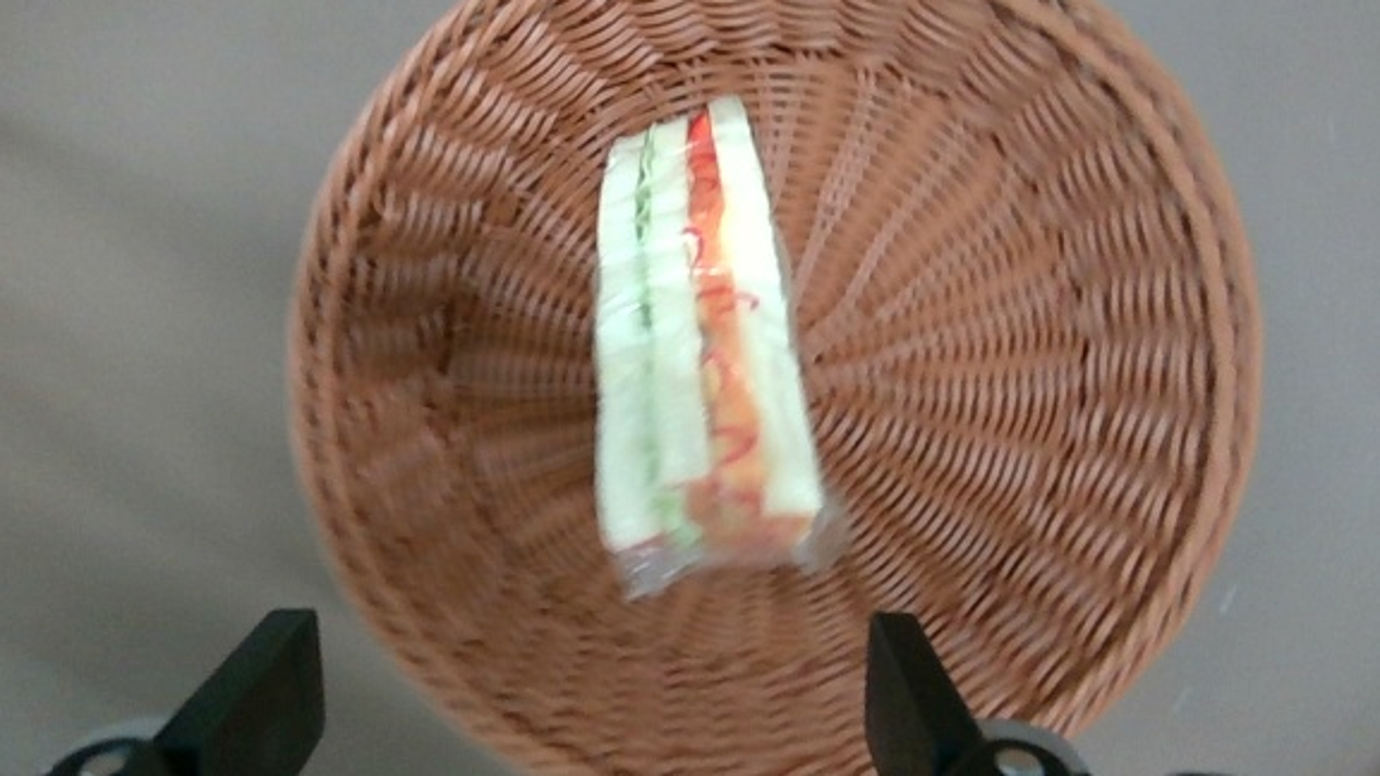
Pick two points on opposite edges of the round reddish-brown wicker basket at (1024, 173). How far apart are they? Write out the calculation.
Actual span ≈ 28.9 cm
Opposite edges: (336, 552), (1212, 157)
Apparent span = √((1212 − 336)² + (552 − 157)²) = 961 px
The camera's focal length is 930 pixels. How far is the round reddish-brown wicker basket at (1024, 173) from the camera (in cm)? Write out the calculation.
Distance = focal length × actual span / apparent span = 930 × 28.9 / 961 = 28.0 cm
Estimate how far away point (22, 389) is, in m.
0.345
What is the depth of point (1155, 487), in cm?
29.2
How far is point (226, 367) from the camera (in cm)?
34.1
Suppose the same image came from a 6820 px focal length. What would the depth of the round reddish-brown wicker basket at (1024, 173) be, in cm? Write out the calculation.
Distance = focal length × actual span / apparent span = 6820 × 28.9 / 961 = 205.1 cm
